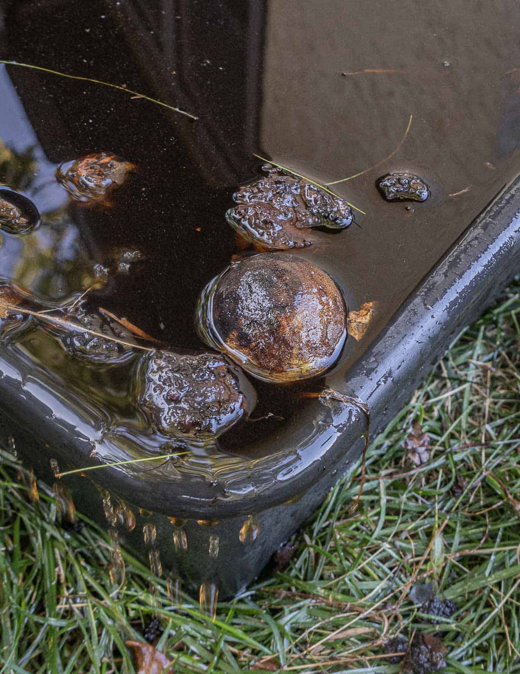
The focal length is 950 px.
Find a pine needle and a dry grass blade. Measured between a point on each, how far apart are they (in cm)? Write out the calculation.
Pine needle: at (307, 179), depth ~ 32.3 cm
Dry grass blade: at (76, 327), depth ~ 28.1 cm
Offset across the image ~ 8.7 cm
Depth offset = 32.3 - 28.1 = 4.2 cm
Total distance = sqrt(offset across the image**2 + depth offset**2) = sqrt(8.7**2 + 4.2**2) = 9.7 cm
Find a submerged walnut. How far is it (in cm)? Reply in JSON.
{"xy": [275, 317], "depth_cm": 27.7}
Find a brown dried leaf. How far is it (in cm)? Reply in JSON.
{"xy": [417, 445], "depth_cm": 36.0}
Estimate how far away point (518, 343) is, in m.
0.384
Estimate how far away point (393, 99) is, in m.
0.350
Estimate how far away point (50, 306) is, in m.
0.286
